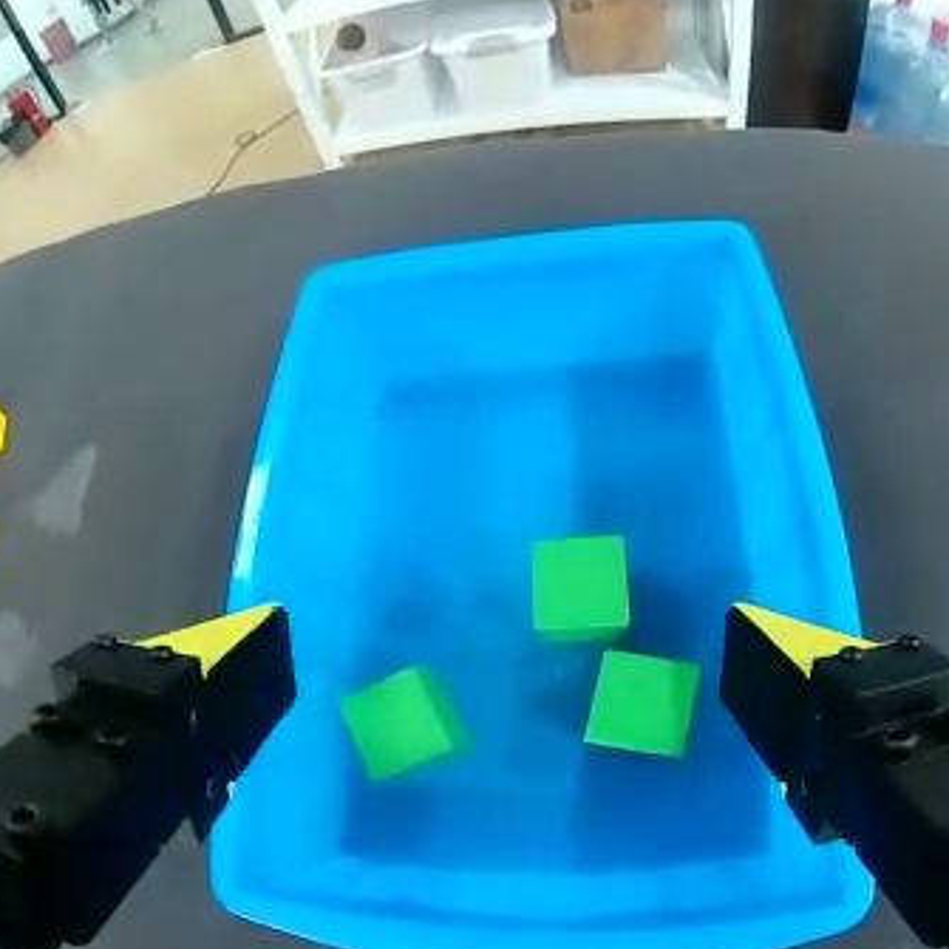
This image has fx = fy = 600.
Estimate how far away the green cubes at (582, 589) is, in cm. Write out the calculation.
Actual size ≈ 3.1 cm
Opposite edges: (531, 589), (630, 589)
Size in pixels = 630 − 531 = 99 px
Depth = focal length × actual size ÷ size in pixels = 600 × 3.1 ÷ 99 = 18.8 cm
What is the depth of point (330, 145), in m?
1.461
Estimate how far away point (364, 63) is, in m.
1.224
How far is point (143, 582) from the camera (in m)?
0.239
